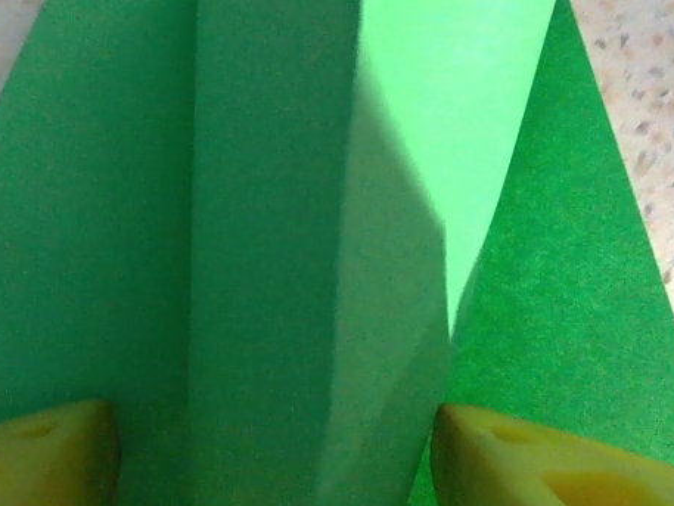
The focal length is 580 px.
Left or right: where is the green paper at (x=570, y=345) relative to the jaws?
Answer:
My answer: right.
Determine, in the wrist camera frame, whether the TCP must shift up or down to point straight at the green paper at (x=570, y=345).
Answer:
Up from the camera's view.
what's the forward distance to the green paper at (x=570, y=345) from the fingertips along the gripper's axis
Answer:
About 0.6 cm, forward only.
